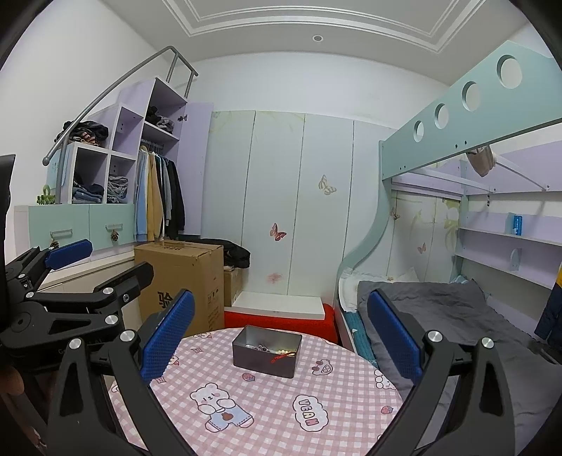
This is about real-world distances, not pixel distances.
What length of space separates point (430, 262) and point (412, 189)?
0.643 m

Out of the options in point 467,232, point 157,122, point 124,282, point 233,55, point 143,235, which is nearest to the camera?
point 124,282

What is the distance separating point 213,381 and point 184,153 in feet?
5.342

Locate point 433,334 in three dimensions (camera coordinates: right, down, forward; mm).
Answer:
(62, 43, 64)

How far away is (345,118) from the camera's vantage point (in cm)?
152.1

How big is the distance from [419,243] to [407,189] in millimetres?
455

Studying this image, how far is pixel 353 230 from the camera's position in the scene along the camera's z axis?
157.8 cm

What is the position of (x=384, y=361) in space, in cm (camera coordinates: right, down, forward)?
(43.7, 56.2, 71.1)

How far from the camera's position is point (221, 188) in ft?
5.360

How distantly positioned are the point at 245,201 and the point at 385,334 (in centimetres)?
159.1

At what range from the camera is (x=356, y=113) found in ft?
4.962

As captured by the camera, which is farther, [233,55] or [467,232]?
[233,55]

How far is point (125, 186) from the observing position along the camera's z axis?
1072 mm

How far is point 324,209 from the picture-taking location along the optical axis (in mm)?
1586

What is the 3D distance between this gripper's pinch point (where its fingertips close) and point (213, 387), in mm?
378

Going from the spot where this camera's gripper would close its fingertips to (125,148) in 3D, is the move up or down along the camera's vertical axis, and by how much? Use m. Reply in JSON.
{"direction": "up", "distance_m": 0.552}

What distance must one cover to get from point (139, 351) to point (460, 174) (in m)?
2.221

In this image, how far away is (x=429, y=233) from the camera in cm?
150.6

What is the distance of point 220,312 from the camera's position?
120.6 centimetres

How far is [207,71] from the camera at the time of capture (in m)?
1.575

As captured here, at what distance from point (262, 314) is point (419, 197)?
1.507 m

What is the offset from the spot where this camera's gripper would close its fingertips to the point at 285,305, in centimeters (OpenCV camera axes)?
(3.3, 50.6, 133.2)

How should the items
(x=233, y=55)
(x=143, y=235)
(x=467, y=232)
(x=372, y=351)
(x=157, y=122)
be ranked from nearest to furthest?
(x=372, y=351) → (x=143, y=235) → (x=157, y=122) → (x=467, y=232) → (x=233, y=55)

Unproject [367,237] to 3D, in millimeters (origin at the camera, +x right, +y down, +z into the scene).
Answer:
(661, 75, 1554)

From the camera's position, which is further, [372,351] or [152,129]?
[152,129]

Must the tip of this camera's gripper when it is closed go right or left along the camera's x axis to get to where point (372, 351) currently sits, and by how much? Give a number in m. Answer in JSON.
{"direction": "right", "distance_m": 0.430}

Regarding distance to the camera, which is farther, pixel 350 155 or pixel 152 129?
pixel 350 155
